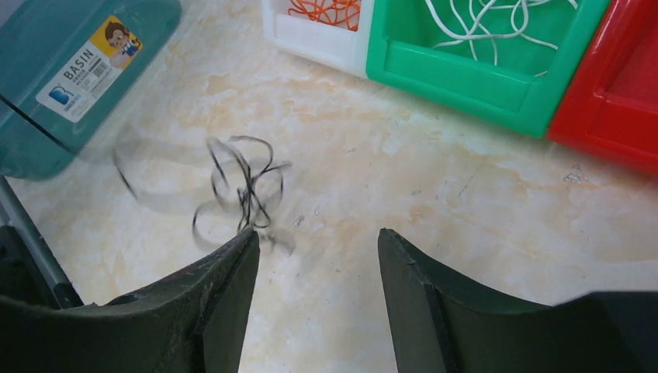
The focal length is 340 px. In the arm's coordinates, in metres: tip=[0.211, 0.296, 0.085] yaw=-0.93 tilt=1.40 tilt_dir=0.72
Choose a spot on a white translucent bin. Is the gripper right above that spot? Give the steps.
White translucent bin: at (332, 46)
Going straight down, the gripper lands at: (369, 276)
Error right in the picture ≈ -0.005 m
Error up in the picture ≈ 0.162 m
Picture right, in the arm's axes = (cos(yaw), sin(yaw)) = (cos(-0.93), sin(-0.93)) = (0.598, -0.802)
Picture up, in the arm's axes = (-sin(yaw), cos(yaw)) = (0.802, 0.598)
Move = error right · picture right + error up · picture up = -0.005 · (0.598, -0.802) + 0.162 · (0.802, 0.598) = (0.127, 0.101) m
Target = tip + move = (0.211, 0.296) + (0.127, 0.101) = (0.338, 0.397) m
Distance to move = √(0.127² + 0.101²) = 0.162 m
Lined up (within 0.02 m)? 0.162 ≥ 0.02, so no
